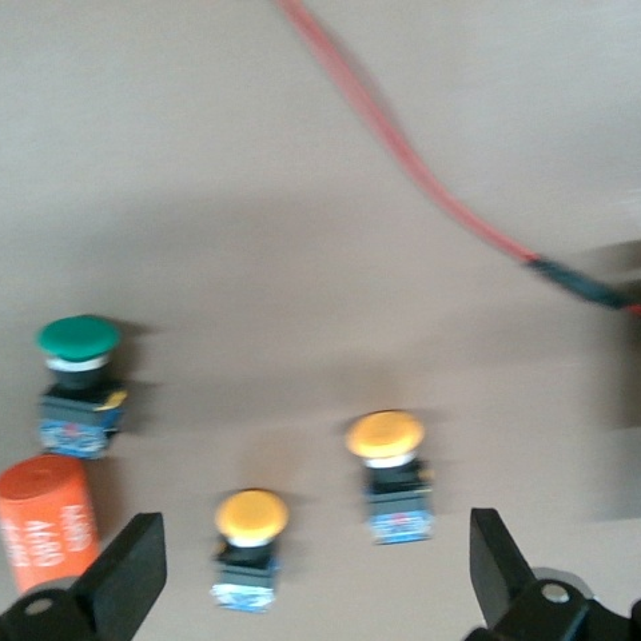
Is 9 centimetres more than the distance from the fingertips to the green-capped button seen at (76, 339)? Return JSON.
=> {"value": false}
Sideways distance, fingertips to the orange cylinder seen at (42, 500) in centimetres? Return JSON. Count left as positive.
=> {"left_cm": 17.1}
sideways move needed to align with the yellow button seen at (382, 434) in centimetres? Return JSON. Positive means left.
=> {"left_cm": -2.7}
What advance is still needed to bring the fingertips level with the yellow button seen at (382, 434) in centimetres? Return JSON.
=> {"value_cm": 13.2}
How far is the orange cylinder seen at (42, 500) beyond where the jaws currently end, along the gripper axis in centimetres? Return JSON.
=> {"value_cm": 13.1}
